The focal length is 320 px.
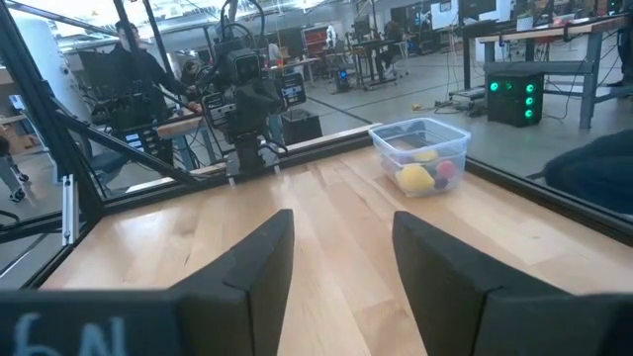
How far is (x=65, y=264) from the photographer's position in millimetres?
531

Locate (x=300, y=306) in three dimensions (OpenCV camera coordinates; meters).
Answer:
(-0.018, 0.136, 0.338)

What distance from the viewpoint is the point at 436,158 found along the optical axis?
477mm

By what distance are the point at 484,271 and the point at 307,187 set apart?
22.09 inches

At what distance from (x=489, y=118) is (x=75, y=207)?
3.495 meters

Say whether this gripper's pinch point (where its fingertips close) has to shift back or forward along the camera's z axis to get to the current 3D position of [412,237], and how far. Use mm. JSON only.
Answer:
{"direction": "back", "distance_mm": 20}

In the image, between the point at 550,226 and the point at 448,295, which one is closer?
the point at 448,295

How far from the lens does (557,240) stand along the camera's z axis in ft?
1.149

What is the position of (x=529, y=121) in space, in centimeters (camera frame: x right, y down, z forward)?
(193.3, -51.8, 289.1)

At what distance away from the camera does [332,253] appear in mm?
412

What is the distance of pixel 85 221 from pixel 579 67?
3285 mm

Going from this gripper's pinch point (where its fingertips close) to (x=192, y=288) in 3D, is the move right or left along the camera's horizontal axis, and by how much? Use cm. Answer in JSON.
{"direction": "left", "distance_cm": 3.2}

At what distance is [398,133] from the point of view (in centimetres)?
60.9

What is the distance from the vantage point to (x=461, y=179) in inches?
20.17

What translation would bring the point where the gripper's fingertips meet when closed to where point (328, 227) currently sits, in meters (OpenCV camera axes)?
(0.007, 0.055, 0.364)

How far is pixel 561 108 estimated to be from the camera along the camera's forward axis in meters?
3.078

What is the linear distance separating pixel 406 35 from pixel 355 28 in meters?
0.721

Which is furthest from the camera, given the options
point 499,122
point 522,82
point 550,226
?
point 499,122

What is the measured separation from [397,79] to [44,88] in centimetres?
450.2

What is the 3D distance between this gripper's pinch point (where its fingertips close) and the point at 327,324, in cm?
23.3

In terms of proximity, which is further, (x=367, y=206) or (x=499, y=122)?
(x=499, y=122)

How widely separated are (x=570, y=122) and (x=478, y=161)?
2.937m

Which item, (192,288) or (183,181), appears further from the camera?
(183,181)

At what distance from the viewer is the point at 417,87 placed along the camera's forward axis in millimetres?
4341

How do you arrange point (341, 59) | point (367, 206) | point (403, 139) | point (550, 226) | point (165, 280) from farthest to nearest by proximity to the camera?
1. point (341, 59)
2. point (403, 139)
3. point (367, 206)
4. point (165, 280)
5. point (550, 226)

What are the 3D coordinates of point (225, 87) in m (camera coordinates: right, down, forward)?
(-0.162, -0.159, 0.561)

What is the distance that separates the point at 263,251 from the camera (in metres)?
0.074
